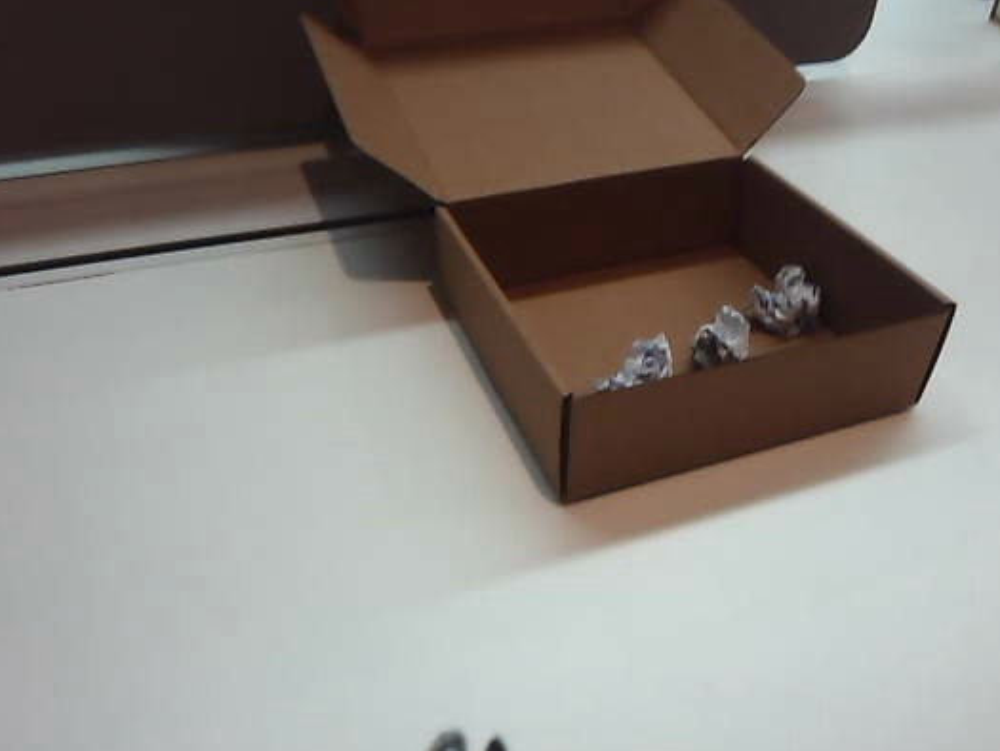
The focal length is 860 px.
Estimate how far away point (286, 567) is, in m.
0.367
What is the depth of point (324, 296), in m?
0.522
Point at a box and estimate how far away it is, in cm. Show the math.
Position in the image: (572, 109)
Edge pixels: (444, 291), (801, 86)
Size in pixels = √((801 − 444)² + (291 − 86)²) = 412 px
True size ≈ 25.5 cm
Depth = focal length × true size / size in pixels = 860 × 25.5 / 412 = 53.2 cm
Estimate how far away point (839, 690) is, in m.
0.330
